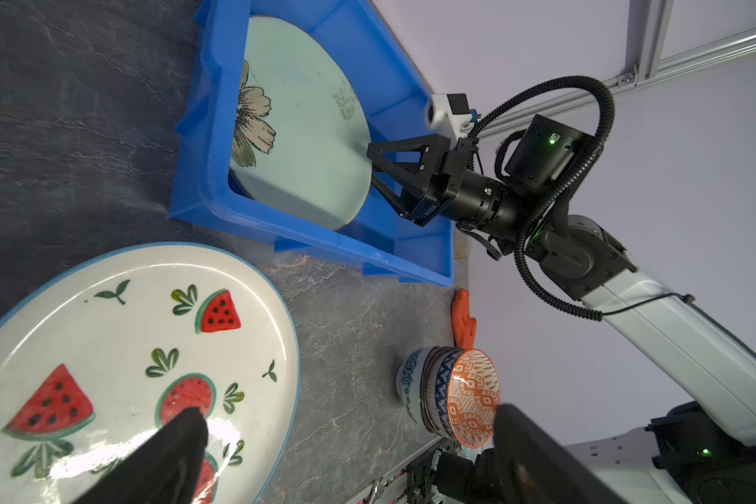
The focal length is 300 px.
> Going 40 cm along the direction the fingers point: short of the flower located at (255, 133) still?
No
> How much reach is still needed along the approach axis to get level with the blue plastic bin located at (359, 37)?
328 mm
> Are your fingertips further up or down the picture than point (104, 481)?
Up
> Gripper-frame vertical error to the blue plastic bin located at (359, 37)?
144 mm up
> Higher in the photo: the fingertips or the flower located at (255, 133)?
The flower located at (255, 133)
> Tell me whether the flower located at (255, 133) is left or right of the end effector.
Left
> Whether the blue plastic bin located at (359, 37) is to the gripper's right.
Yes
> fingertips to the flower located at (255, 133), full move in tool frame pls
79 mm left; 60 mm up; 232 mm forward
